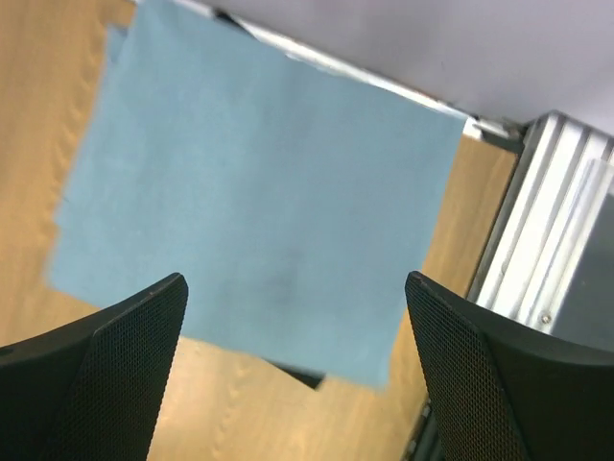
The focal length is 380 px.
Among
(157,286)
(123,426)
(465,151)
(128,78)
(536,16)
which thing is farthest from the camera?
(465,151)

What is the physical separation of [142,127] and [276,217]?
0.140m

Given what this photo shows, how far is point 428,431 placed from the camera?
391 mm

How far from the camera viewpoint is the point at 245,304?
1.119 feet

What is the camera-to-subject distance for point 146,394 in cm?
11.4

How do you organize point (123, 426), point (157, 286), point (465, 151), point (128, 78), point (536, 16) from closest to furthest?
point (123, 426), point (157, 286), point (536, 16), point (128, 78), point (465, 151)

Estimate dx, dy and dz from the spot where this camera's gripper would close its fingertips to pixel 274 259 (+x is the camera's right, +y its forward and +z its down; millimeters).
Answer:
(-25, 191, 5)

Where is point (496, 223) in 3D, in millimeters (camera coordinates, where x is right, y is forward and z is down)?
(193, 387, -10)

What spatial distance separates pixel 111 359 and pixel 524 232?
1.312 ft

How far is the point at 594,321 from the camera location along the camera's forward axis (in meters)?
0.401

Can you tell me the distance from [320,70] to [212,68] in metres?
0.095

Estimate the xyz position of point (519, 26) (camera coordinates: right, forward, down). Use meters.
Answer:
(0.150, 0.265, -0.147)

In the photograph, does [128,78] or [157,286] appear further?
[128,78]

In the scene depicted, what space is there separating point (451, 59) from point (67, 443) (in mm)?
359

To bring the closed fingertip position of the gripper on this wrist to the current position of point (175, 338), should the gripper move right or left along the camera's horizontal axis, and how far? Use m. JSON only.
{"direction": "left", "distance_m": 0.044}

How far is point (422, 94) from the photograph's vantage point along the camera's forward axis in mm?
400

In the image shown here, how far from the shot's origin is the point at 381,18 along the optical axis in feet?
0.985

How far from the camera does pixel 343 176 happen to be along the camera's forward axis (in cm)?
34.1

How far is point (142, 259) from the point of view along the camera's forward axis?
33.2cm

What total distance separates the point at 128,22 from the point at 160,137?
0.367 feet

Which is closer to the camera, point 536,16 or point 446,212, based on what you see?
point 536,16

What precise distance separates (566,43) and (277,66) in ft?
0.728

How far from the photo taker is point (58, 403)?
0.248ft

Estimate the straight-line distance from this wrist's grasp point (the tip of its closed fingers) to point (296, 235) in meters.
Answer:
0.191

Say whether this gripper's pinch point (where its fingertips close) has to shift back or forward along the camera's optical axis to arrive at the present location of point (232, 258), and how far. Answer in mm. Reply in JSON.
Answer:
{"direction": "forward", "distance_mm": 187}

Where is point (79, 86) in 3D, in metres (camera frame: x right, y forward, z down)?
(-0.208, 0.335, -0.131)
